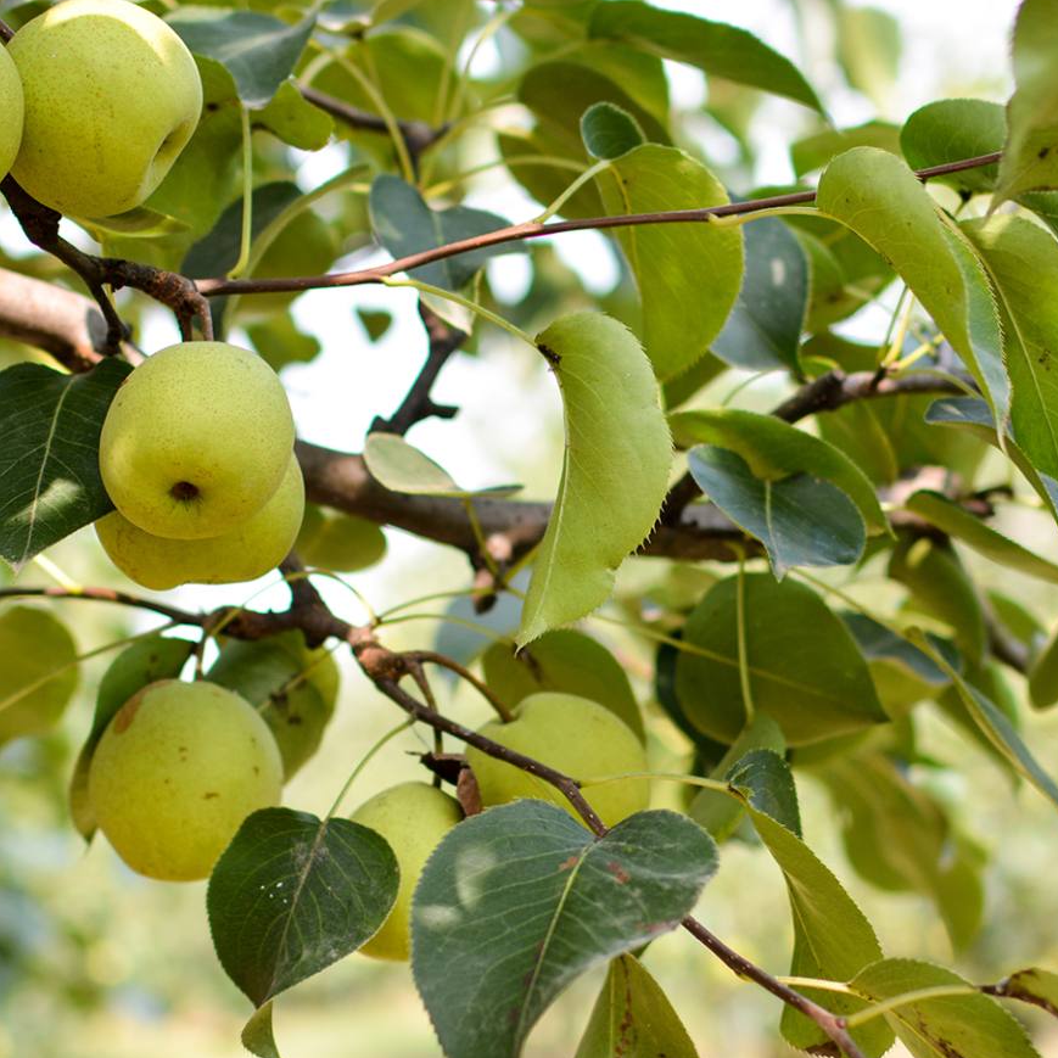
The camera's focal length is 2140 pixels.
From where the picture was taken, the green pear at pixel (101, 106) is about 67.9cm away.
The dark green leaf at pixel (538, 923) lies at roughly 58.1cm from the camera.
